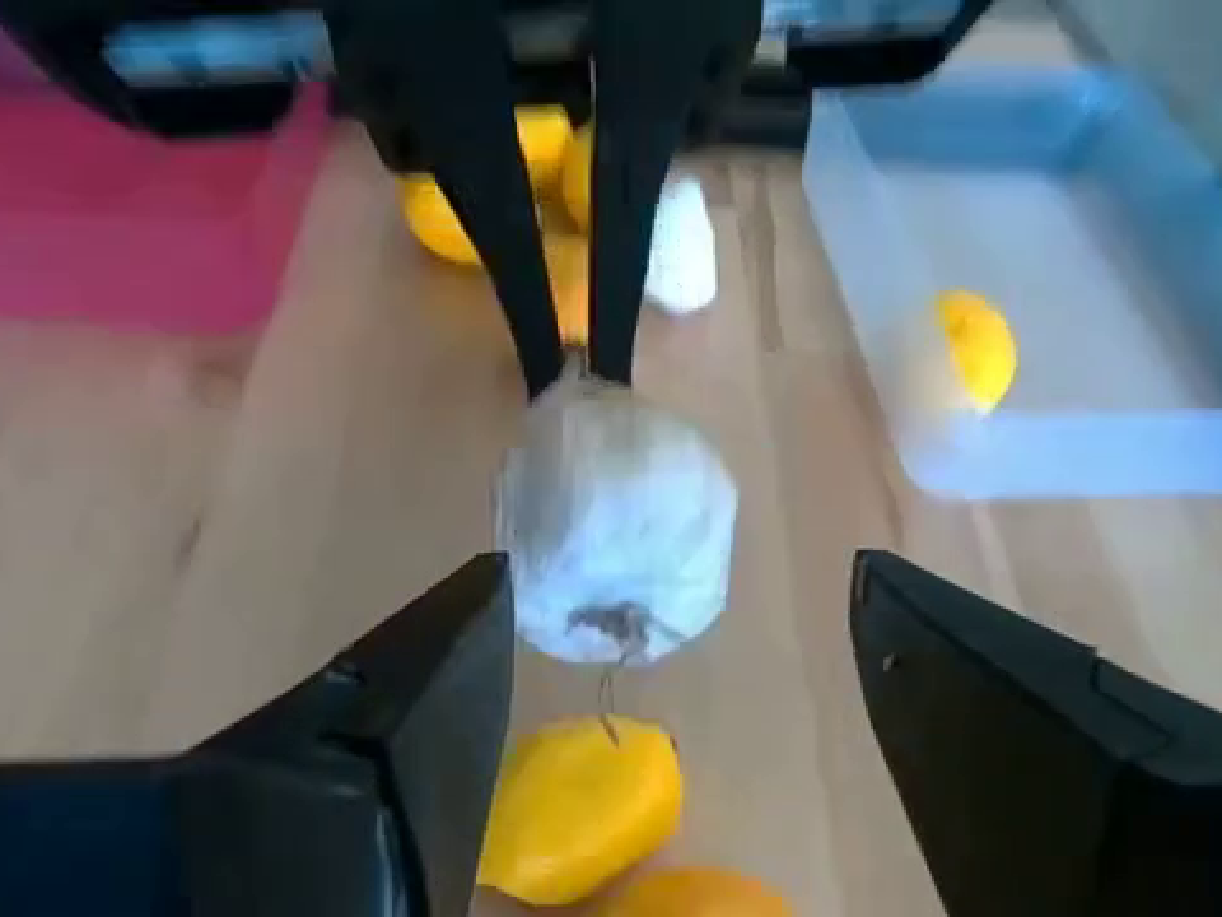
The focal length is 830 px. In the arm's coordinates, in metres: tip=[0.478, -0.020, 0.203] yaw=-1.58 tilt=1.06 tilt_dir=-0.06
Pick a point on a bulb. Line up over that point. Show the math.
Bulb: at (619, 520)
Where the gripper would land: (578, 885)
Gap right in the picture ≈ -0.006 m (measured parallel to the ground, though from here the point appears right of the landing spot)
Gap up in the picture ≈ 0.018 m
Picture right, in the arm's axes = (cos(yaw), sin(yaw)) = (cos(-1.58), sin(-1.58)) = (-0.009, -1.000)
Picture up, in the arm's axes = (-sin(yaw), cos(yaw)) = (1.000, -0.009)
Move = gap right × picture right + gap up × picture up = -0.006 × (-0.009, -1.000) + 0.018 × (1.000, -0.009) = (0.018, 0.006) m
Goal = tip + move = (0.478, -0.020) + (0.018, 0.006) = (0.496, -0.014) m
Distance to move = √(0.018² + 0.006²) = 0.019 m
Lined up before the move (within 0.02 m)? 0.019 < 0.02, so yes
